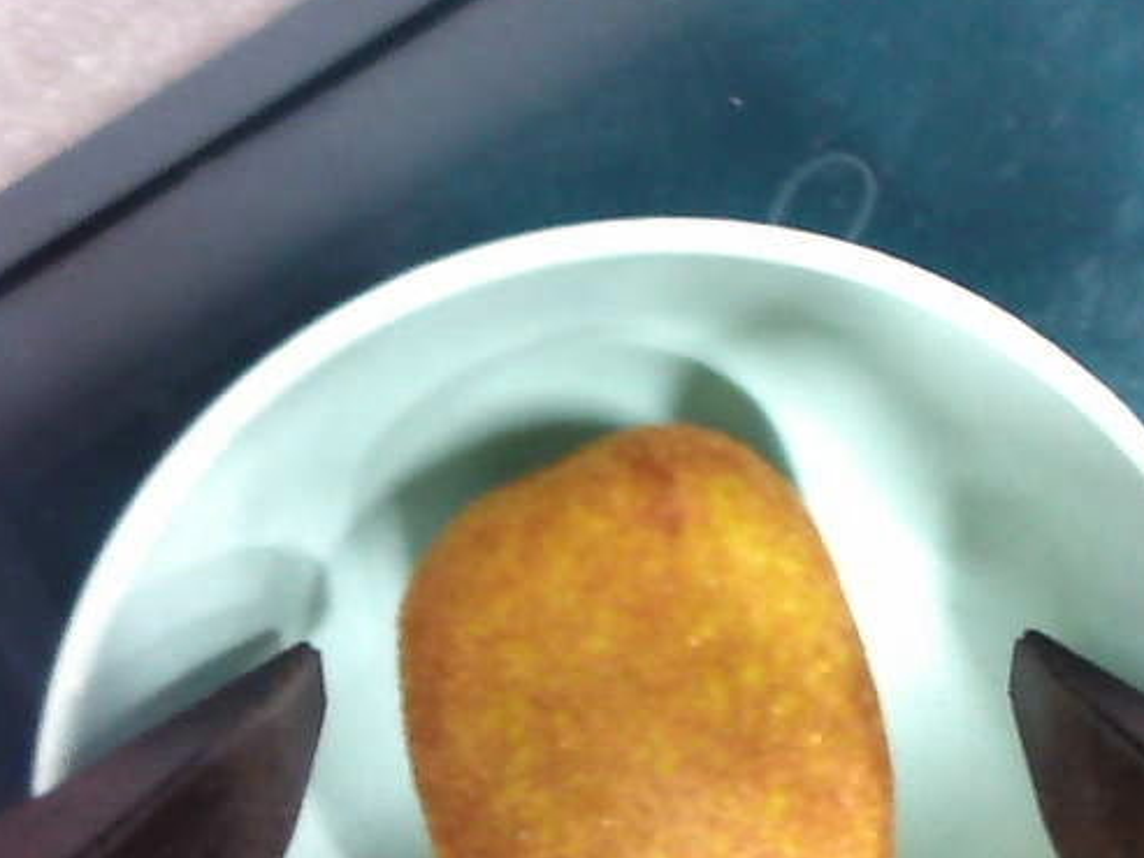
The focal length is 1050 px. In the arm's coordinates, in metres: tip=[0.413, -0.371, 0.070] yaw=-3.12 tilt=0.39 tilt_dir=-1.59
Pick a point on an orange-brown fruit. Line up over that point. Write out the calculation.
Orange-brown fruit: pixel (643, 717)
Going straight down, the gripper lands at: (680, 666)
Gap right in the picture ≈ -0.004 m
Gap up in the picture ≈ -0.002 m
Picture right, in the arm's axes = (cos(yaw), sin(yaw)) = (cos(-3.12), sin(-3.12)) = (-1.000, -0.022)
Picture up, in the arm's axes = (-sin(yaw), cos(yaw)) = (0.022, -1.000)
Move = gap right × picture right + gap up × picture up = -0.004 × (-1.000, -0.022) + (-0.002) × (0.022, -1.000) = (0.004, 0.002) m
New position = tip + move = (0.413, -0.371) + (0.004, 0.002) = (0.417, -0.369) m
Distance to move = √(0.004² + 0.002²) = 0.004 m
Lined up before the move (within 0.02 m)? 0.004 < 0.02, so yes
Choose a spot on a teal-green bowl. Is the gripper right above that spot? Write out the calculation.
Teal-green bowl: pixel (1026, 485)
Going straight down, the gripper lands at: (680, 666)
Gap right in the picture ≈ 0.041 m
Gap up in the picture ≈ 0.021 m
Picture right, in the arm's axes = (cos(yaw), sin(yaw)) = (cos(-3.12), sin(-3.12)) = (-1.000, -0.022)
Picture up, in the arm's axes = (-sin(yaw), cos(yaw)) = (0.022, -1.000)
Move = gap right × picture right + gap up × picture up = 0.041 × (-1.000, -0.022) + 0.021 × (0.022, -1.000) = (-0.041, -0.022) m
New position = tip + move = (0.413, -0.371) + (-0.041, -0.022) = (0.372, -0.393) m
Distance to move = √((-0.041)² + (-0.022)²) = 0.047 m
Lined up (within 0.02 m)? 0.047 ≥ 0.02, so no
